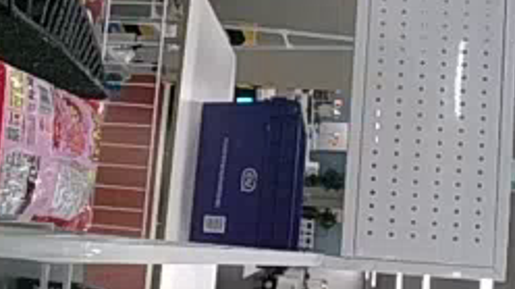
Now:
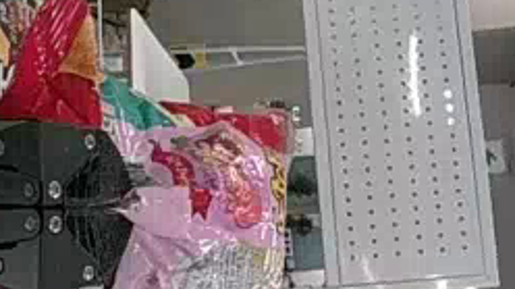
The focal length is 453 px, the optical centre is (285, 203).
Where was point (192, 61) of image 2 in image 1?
[242, 38]
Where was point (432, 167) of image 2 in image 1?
[459, 159]
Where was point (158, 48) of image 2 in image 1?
[213, 21]
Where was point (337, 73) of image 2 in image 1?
[381, 58]
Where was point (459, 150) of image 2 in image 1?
[487, 147]
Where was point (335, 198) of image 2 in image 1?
[361, 175]
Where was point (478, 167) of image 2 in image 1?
[503, 165]
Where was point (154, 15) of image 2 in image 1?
out of view
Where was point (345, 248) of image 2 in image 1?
[364, 223]
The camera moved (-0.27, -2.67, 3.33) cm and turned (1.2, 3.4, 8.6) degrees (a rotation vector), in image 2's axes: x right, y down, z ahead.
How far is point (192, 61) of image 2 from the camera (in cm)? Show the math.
In image 1: (242, 38)
Lens distortion: small
Without the rotation = (242, 38) rotated by (-1.2, -3.4, -8.6) degrees = (192, 57)
Shift in y = 57 - 61 = -4 px, too small to triangulate
Estimated depth: about 223.4 cm
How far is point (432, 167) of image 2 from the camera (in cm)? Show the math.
In image 1: (459, 159)
Lens distortion: small
Without the rotation = (459, 159) rotated by (-1.2, -3.4, -8.6) degrees = (421, 146)
Shift in y = 146 - 167 = -21 px
Pixels from centre = 146 - 203 = -57 px
Depth = (focal length * move down - pixels from centre * move ahead) / shift = (453 * (-2.67) - (-57) * 3.33) / (-21) = (-1209.51 - (-189.81)) / (-21) = -1019.7 / (-21) = 48.6 cm
